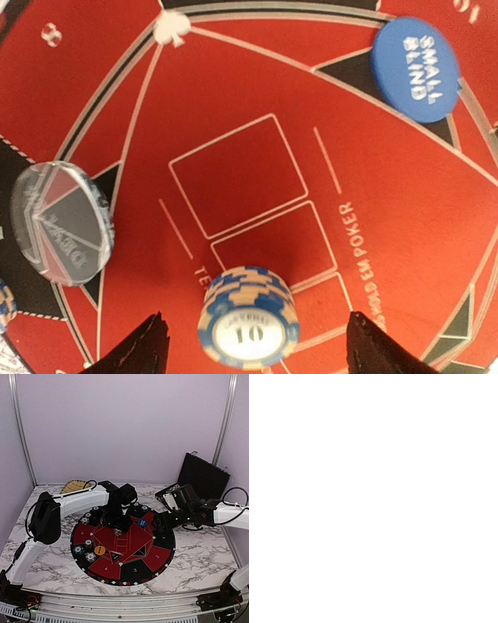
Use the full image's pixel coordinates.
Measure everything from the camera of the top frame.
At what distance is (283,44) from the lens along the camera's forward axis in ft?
0.300

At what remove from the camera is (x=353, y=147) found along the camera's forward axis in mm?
100

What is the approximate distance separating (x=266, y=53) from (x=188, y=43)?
0.031 m

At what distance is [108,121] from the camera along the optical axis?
96 mm

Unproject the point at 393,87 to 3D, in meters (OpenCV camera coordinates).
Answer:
(0.058, -0.043, 0.093)

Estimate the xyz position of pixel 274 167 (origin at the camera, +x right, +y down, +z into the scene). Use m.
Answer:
(0.008, -0.010, 0.101)

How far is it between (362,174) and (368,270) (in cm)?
4.6

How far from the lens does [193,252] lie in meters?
0.108

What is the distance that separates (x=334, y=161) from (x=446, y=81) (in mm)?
69

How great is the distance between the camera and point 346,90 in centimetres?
9.5

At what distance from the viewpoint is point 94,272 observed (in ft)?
0.337

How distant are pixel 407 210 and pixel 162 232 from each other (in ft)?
0.359

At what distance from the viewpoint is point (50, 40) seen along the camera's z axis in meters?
0.086

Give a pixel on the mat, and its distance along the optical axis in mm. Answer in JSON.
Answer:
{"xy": [257, 167], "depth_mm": 101}

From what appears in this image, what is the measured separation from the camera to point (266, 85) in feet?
0.311
